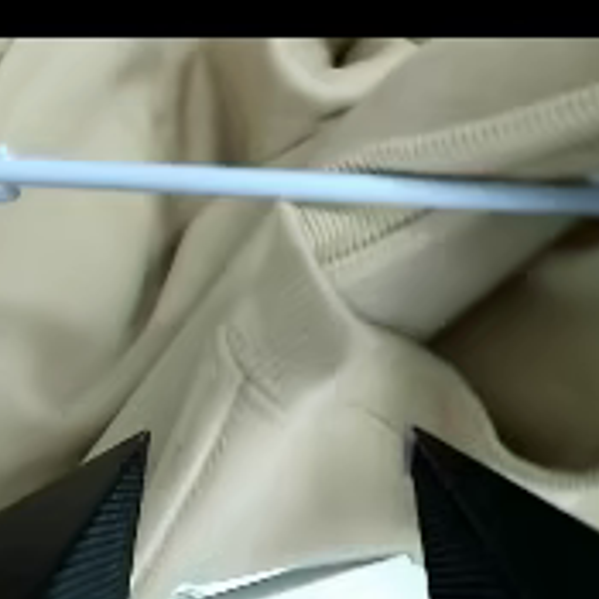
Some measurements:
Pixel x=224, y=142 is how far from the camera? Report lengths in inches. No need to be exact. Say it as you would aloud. thirteen inches
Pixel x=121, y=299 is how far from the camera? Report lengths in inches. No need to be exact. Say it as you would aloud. twelve inches
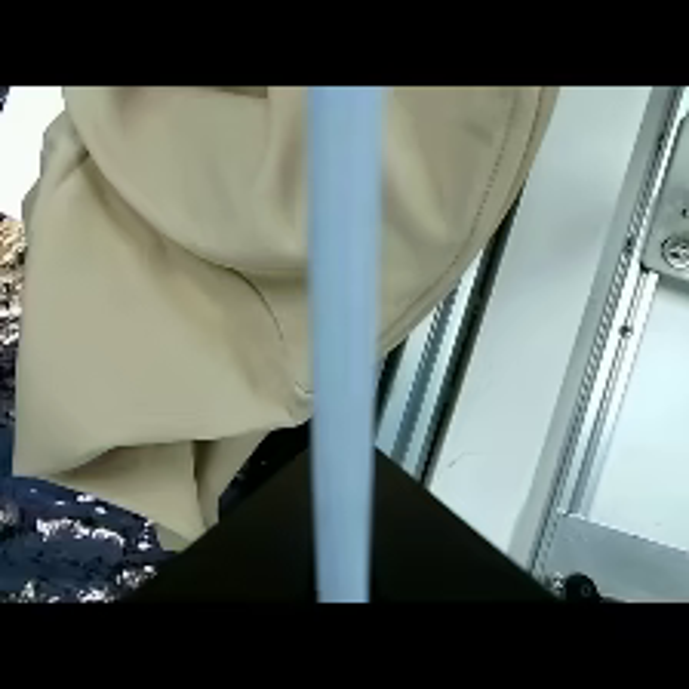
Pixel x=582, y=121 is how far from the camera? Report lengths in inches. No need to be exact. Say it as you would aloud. eighteen inches
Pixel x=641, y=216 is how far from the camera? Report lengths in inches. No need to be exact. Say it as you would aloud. eighteen inches
